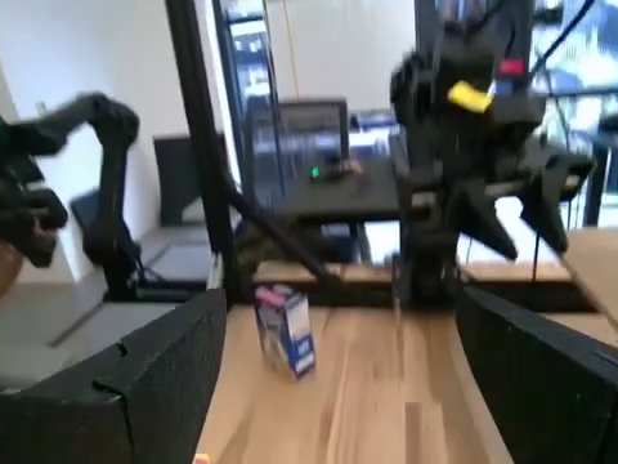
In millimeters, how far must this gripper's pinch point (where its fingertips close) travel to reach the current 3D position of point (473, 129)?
355

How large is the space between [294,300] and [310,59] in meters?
3.040

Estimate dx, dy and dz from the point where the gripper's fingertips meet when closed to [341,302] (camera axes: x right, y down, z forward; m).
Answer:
(0.049, 0.109, 0.656)

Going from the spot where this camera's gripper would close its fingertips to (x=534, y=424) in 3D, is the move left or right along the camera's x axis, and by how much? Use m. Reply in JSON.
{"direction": "right", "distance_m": 0.031}

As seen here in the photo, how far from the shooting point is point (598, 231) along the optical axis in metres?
0.602

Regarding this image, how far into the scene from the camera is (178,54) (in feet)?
2.131

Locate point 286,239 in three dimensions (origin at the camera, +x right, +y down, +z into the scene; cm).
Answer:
(-3.9, 1.2, 73.4)

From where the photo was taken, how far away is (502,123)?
358 millimetres

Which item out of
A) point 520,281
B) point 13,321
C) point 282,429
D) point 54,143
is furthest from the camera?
point 13,321

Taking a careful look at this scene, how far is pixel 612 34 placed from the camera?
2905mm

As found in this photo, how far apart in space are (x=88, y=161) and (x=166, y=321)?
3.412m

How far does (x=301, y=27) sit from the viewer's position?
10.418ft

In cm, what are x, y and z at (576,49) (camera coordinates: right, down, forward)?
(191.4, -130.7, 298.3)

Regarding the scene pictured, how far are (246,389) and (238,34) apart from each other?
3.322 metres

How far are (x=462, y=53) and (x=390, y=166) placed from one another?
1029 millimetres

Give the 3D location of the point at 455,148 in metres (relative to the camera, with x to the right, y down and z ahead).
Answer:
(0.145, -0.083, 0.417)

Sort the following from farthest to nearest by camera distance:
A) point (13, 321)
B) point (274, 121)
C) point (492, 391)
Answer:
point (13, 321) → point (274, 121) → point (492, 391)

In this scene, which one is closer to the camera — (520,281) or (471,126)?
(471,126)

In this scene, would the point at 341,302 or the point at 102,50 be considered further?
the point at 102,50

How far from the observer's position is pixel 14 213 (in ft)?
1.838

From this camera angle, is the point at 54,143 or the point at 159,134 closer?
the point at 54,143

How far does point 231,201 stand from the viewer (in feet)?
2.384

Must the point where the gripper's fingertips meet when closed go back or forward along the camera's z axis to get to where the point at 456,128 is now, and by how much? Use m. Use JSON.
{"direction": "forward", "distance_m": 0.314}

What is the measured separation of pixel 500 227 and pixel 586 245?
11.67 inches

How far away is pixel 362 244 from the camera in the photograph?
3.406 feet

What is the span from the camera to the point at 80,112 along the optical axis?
2.440 ft

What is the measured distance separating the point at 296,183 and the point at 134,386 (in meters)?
1.292
